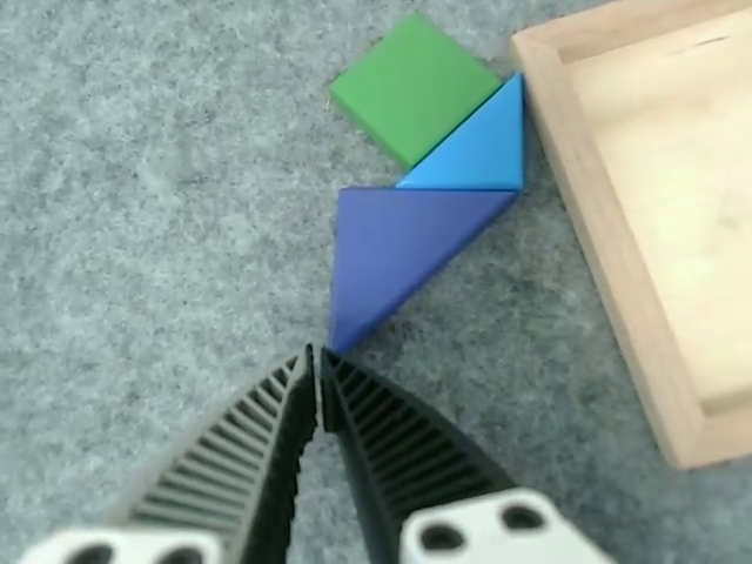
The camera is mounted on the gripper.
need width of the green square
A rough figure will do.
I'd estimate 4 cm.
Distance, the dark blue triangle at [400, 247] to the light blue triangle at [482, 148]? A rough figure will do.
Just about 3 cm.
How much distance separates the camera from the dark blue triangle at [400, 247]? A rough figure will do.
About 14 cm.
